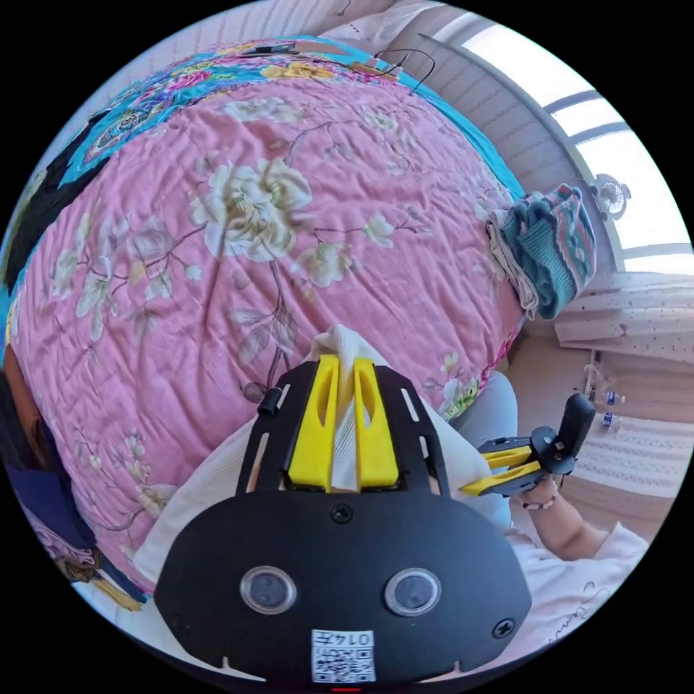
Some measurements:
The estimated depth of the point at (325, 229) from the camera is 0.245 m.
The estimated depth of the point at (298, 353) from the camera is 0.242 m.
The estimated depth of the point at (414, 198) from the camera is 0.292 m.
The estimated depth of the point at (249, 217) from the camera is 0.216 m.
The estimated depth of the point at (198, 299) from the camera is 0.204 m.
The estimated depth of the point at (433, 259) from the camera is 0.297 m.
